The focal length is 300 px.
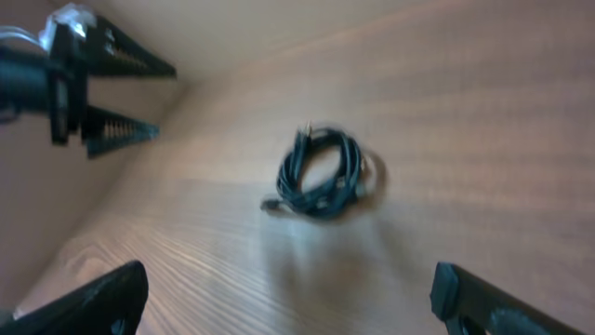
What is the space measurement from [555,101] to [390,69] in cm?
21.0

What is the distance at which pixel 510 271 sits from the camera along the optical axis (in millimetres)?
227

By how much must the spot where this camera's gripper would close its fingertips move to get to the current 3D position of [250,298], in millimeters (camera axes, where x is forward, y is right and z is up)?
(256, -51, -119)

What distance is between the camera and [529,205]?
0.244m

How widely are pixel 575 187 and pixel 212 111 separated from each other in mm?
678

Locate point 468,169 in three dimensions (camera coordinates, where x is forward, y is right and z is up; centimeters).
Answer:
(29.1, 16.9, -0.3)

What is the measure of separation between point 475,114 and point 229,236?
13.65 inches

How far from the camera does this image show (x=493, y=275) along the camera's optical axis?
23.1 cm

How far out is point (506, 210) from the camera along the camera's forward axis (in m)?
0.251

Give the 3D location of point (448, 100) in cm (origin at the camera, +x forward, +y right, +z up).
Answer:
(35.2, 18.1, 7.8)

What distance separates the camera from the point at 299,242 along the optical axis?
357 mm

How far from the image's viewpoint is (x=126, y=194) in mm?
754

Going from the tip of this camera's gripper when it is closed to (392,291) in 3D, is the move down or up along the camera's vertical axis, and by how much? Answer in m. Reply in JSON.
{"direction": "down", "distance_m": 0.076}

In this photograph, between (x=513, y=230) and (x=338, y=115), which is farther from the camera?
(x=338, y=115)

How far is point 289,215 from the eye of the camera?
0.391m

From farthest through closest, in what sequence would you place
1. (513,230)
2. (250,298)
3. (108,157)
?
(108,157)
(250,298)
(513,230)

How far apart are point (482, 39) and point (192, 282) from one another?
0.500 metres

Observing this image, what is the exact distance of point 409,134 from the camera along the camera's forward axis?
0.355 meters

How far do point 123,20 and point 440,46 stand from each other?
908 mm

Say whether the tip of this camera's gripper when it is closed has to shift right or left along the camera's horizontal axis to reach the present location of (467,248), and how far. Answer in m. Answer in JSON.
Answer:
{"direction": "right", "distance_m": 0.146}

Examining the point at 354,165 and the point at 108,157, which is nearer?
the point at 354,165

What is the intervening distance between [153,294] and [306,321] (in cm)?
28.3

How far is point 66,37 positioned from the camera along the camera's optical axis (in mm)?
258

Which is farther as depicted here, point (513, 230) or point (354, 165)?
point (354, 165)

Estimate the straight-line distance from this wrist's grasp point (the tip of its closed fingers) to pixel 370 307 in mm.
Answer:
210

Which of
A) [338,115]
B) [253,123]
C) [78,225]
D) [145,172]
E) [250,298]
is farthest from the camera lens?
[78,225]

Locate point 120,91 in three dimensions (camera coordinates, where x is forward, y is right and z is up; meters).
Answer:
(0.904, -0.526, 0.226)
